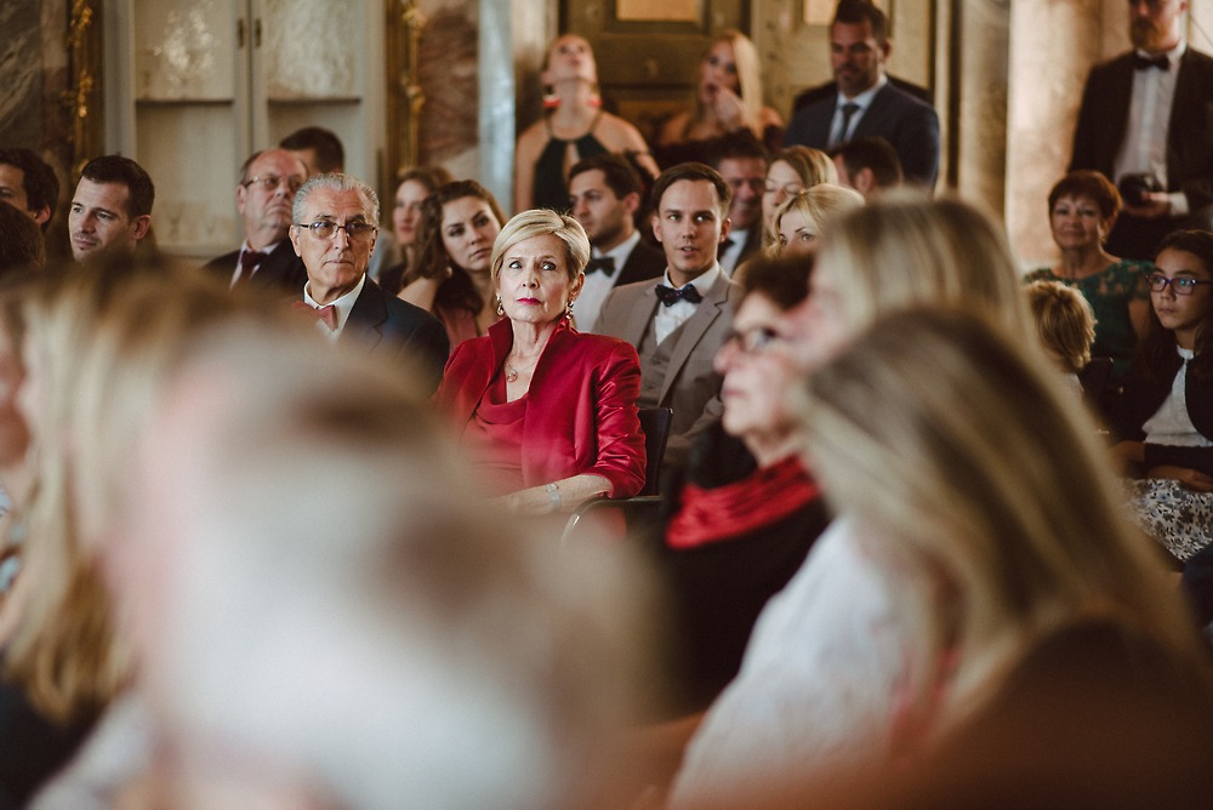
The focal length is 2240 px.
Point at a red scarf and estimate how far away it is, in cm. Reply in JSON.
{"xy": [740, 505], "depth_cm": 284.9}
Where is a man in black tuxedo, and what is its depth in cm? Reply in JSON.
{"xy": [346, 279], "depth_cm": 432.1}
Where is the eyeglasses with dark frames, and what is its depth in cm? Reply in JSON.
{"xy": [334, 227], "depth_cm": 433.9}
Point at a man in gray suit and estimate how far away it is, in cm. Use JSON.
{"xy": [681, 304], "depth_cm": 457.1}
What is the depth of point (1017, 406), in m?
2.317
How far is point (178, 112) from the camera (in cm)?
603.8
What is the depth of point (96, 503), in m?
2.302
